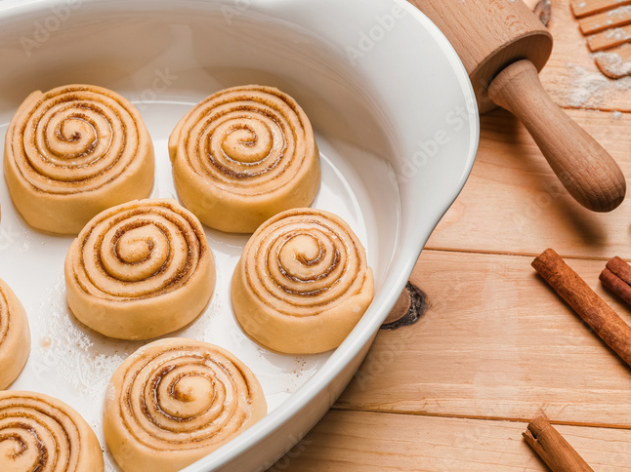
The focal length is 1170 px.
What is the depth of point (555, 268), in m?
0.60
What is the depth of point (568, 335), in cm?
59.6
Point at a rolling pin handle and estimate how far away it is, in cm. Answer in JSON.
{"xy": [560, 137], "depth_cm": 60.0}
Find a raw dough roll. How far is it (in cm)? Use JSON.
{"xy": [244, 158], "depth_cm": 58.0}
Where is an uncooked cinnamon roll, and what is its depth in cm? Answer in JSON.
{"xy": [75, 157], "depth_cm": 57.9}
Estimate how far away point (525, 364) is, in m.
0.59
